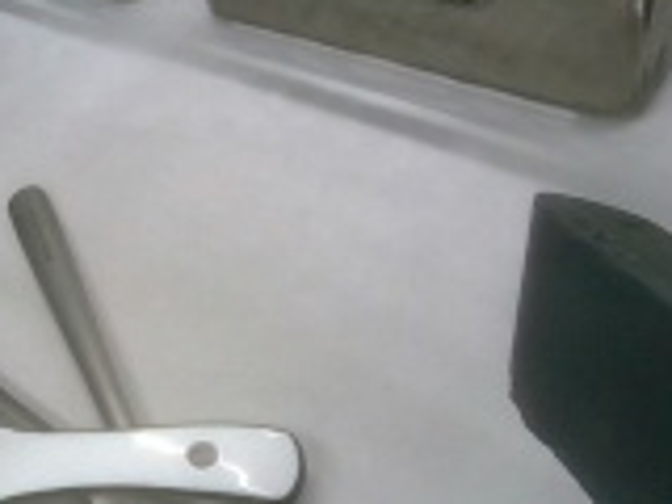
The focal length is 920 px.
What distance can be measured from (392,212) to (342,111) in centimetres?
4.3

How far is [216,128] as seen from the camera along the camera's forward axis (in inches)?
11.06

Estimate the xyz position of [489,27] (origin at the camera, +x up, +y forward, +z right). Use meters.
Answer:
(0.058, 0.244, 0.038)

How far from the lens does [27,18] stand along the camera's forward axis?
0.344 m

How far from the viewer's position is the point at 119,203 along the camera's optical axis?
269 millimetres

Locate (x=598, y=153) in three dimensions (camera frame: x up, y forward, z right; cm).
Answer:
(2.5, 24.4, 6.4)

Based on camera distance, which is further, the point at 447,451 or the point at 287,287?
the point at 287,287

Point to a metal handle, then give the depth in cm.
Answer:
[73,308], 24.2 cm

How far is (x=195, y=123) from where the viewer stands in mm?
284

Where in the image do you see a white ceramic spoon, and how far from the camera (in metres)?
(115,464), 0.195 metres

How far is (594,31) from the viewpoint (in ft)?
0.746

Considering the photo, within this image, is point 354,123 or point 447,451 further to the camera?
point 354,123

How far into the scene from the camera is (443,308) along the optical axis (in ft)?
0.737

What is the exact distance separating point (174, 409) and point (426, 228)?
78mm

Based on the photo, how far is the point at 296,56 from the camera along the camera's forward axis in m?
0.293

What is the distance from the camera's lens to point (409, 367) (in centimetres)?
21.7

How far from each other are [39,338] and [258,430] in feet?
0.261

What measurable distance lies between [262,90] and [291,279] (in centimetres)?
7.7

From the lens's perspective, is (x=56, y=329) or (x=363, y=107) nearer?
(x=56, y=329)
